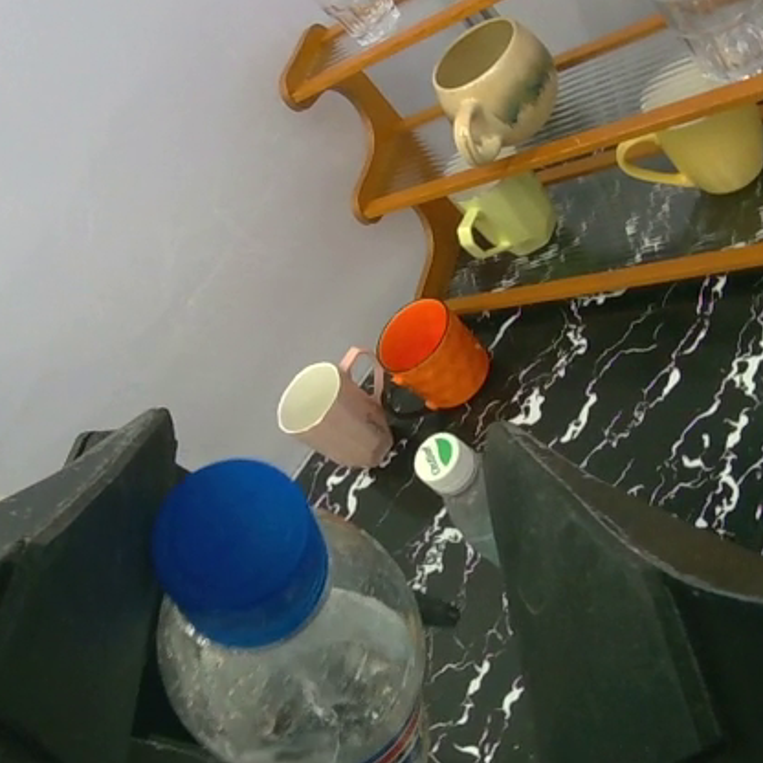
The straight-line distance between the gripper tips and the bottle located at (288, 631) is 3.9 cm.
